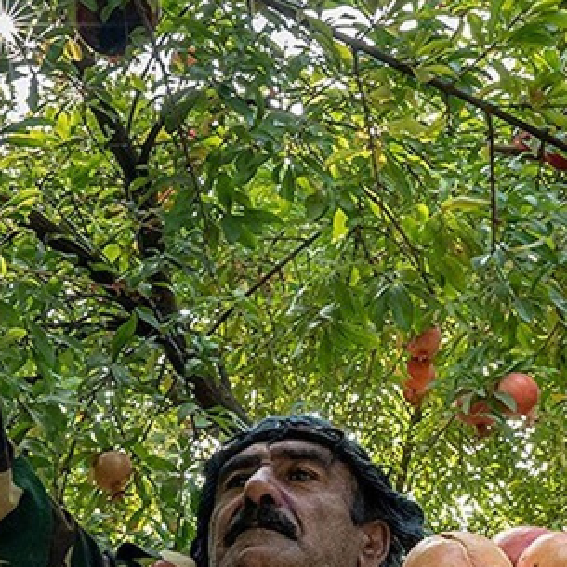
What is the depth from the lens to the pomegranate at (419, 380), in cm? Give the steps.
Opposite edges: (422, 360), (414, 406)
Real span parallel to the image plane ≈ 12.8 cm
Span in the image = √((422 − 414)² + (406 − 360)²) = 47 px
Focal length ≈ 1340 px
Depth = focal length × real span / span in the image = 1340 × 12.8 / 47 = 364.9 cm
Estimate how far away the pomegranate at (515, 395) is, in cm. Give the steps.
Opposite edges: (505, 374), (532, 413)
Real span parallel to the image plane ≈ 12.1 cm
Span in the image = √((532 − 505)² + (413 − 374)²) = 47 px
Depth = focal length × real span / span in the image = 1340 × 12.1 / 47 = 345.0 cm
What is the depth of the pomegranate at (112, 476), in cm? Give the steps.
Opposite edges: (112, 448), (112, 497)
Real span parallel to the image plane ≈ 10.4 cm
Span in the image = 497 − 448 = 49 px
Depth = focal length × real span / span in the image = 1340 × 10.4 / 49 = 284.4 cm
